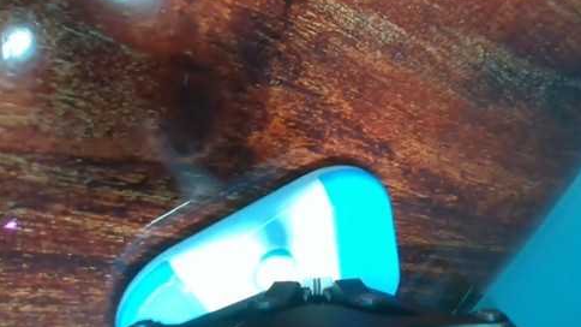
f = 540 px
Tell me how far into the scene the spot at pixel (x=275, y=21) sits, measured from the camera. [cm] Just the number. 25.2
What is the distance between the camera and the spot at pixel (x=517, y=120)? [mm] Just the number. 388
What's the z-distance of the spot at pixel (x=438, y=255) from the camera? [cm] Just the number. 43.3
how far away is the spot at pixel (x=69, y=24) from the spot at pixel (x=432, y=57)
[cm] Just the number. 19.7
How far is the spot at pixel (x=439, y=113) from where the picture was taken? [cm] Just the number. 34.2
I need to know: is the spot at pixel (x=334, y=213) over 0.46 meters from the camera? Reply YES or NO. NO
